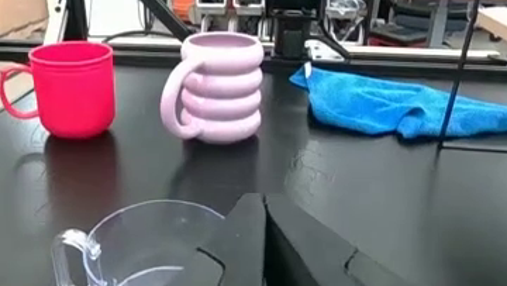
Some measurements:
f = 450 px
Q: Answer true or false: in the wrist camera view, the gripper is to the right of the handle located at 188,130.
A: true
Q: If the photo were rotated 360 degrees, which side would the red mug located at 71,65 end up on, right or left?
A: left
Q: To shrink the gap between the handle and the red mug located at 71,65, which way in the picture should the handle be slid, left or right?
A: left
Q: If y counts upward from the bottom of the image, does max(y of the lilac mug located at 216,79, y of the handle) equal the y of the lilac mug located at 216,79?
A: yes
